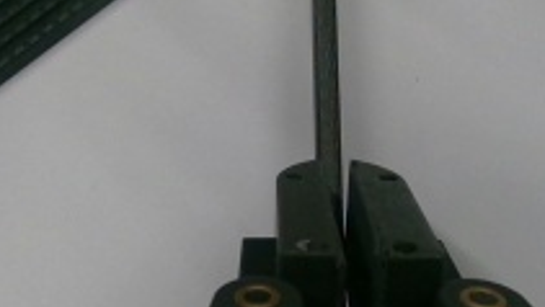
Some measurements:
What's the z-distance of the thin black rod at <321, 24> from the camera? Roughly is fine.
0.13 m.
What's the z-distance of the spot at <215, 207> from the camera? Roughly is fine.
0.13 m.
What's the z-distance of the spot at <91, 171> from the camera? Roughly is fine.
0.14 m.
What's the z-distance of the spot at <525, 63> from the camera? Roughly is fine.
0.14 m.
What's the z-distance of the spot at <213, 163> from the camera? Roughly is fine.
0.14 m.
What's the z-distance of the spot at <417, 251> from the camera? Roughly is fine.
0.07 m.
